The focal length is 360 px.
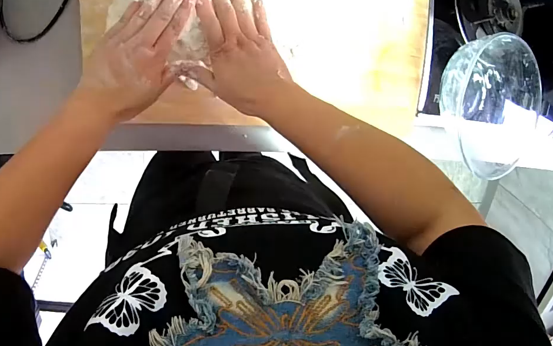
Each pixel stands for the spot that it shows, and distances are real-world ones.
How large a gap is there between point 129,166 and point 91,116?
3.535ft

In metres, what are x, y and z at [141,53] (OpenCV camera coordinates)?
(-0.140, -0.133, 0.359)

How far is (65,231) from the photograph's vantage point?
137.2 cm

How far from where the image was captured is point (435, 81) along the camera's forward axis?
0.647m

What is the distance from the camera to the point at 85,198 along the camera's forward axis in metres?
1.312

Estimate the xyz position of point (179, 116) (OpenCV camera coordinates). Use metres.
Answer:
(-0.150, -0.089, 0.549)

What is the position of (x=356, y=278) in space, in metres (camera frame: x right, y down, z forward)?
(0.053, 0.063, 0.216)

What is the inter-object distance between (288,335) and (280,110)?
0.265 m

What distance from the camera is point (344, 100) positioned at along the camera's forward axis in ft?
1.927

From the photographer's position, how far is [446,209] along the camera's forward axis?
305 millimetres

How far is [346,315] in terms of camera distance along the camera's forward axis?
20.0cm

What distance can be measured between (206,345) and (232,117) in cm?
42.7

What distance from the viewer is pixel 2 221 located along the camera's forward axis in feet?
0.872

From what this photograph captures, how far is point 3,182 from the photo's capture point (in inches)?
10.62

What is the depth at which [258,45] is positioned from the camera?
0.426 metres
